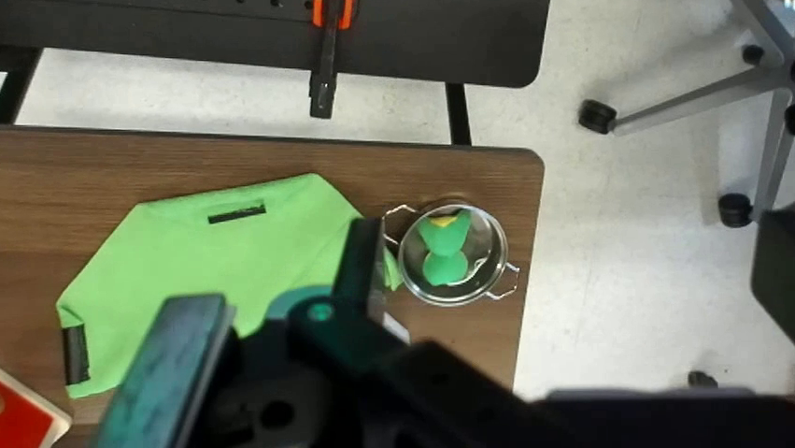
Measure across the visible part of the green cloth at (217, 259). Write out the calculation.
Actual size ≈ 27.1 cm
Edge pixels: (60, 322), (351, 206)
Size in the image = √((351 - 60)² + (322 - 206)²) = 313 px
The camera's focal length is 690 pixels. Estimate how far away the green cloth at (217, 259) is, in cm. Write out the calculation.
Depth = focal length × actual size / size in the image = 690 × 27.1 / 313 = 59.7 cm
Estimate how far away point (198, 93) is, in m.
1.17
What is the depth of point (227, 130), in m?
1.20
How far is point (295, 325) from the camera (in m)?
0.11
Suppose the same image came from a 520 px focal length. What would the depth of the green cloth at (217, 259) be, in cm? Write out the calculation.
Depth = focal length × actual size / size in the image = 520 × 27.1 / 313 = 45.0 cm
